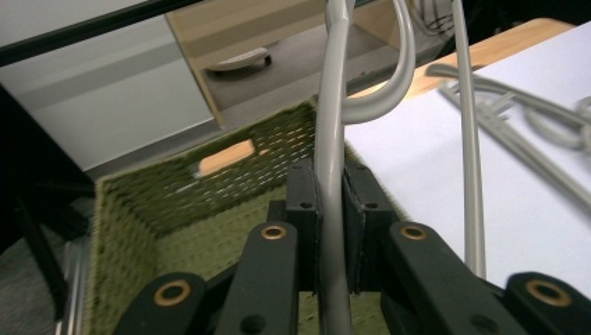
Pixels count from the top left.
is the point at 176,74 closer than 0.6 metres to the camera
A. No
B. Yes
A. No
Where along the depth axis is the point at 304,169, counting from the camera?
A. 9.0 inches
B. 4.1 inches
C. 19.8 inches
B. 4.1 inches
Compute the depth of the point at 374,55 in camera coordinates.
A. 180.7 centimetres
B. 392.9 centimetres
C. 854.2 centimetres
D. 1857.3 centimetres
A. 180.7 centimetres
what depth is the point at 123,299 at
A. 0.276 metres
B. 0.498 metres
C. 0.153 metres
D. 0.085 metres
A. 0.276 metres
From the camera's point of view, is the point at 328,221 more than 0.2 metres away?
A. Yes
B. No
B. No
